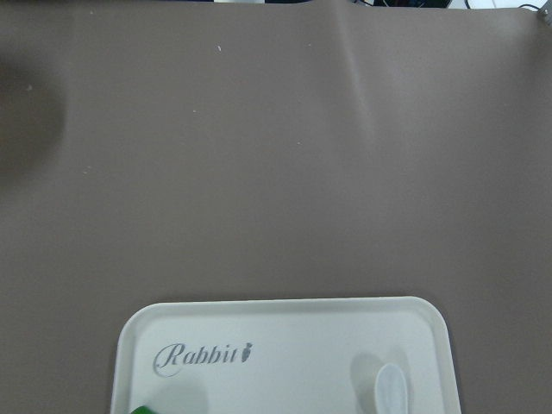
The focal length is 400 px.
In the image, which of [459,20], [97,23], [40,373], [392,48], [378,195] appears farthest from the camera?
[459,20]

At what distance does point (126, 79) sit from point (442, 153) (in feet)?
1.24

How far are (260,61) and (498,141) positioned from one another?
310mm

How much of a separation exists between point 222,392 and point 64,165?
27.4cm

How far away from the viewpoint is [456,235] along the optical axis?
1.459ft

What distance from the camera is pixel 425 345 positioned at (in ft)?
1.30

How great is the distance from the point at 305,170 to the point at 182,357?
22.9cm

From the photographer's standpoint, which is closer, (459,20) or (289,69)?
(289,69)

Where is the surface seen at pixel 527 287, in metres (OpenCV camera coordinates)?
(0.273, 0.085, 0.435)

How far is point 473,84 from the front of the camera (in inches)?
20.62

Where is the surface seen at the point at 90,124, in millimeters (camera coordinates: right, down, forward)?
(-199, -91, 431)

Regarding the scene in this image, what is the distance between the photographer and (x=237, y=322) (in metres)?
0.38

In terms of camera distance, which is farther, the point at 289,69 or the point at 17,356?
the point at 289,69

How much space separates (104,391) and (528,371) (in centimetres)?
40.7

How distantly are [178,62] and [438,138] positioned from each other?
32.4cm

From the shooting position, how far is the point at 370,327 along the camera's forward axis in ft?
1.29

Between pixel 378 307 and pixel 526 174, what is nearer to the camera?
pixel 378 307

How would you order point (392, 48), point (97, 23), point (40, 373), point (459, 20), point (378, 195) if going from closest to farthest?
point (40, 373)
point (378, 195)
point (97, 23)
point (392, 48)
point (459, 20)

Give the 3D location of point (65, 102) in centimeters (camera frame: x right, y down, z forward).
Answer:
(-23.0, -11.7, 43.6)

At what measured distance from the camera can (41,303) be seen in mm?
364

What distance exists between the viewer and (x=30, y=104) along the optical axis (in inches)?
16.92

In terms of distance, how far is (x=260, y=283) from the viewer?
0.40m

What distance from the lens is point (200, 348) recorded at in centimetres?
36.8
